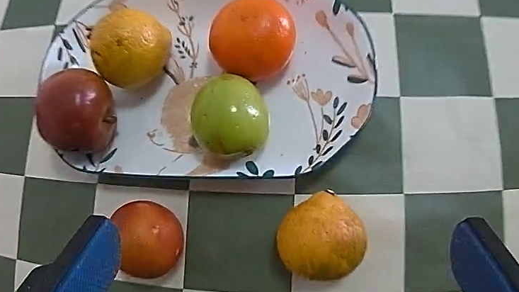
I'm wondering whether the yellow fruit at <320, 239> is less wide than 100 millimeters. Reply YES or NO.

YES

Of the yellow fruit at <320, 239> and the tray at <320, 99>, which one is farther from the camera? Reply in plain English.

The tray lies farther out.

